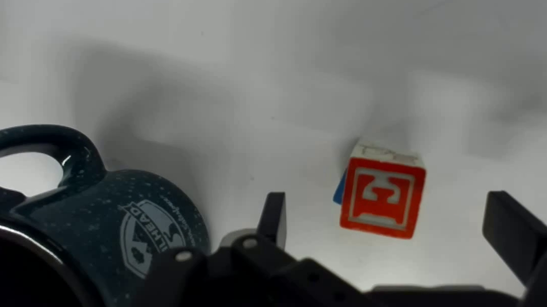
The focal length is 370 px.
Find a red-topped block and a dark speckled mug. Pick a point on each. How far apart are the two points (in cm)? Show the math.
Red-topped block: pixel (386, 172), depth ≈ 14.3 cm
Dark speckled mug: pixel (79, 235), depth ≈ 15.2 cm
Difference in the image plane ≈ 12.6 cm
Depth difference = 15.2 − 14.3 = 0.9 cm
Distance = √(difference in the image plane² + depth difference²) = √(12.6² + 0.9²) = 12.6 cm
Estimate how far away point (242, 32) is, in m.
0.203
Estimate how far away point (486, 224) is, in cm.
16.0
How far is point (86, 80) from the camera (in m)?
0.227
